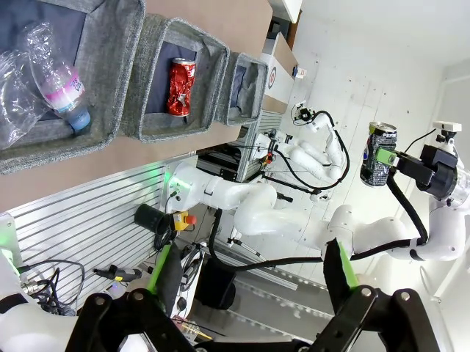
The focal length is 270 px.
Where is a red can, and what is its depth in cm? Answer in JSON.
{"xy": [183, 69], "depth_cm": 51.9}
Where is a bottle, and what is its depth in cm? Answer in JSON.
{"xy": [57, 81], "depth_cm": 25.5}
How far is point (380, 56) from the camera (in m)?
2.898
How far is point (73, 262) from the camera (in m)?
0.615
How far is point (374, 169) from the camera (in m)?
0.425
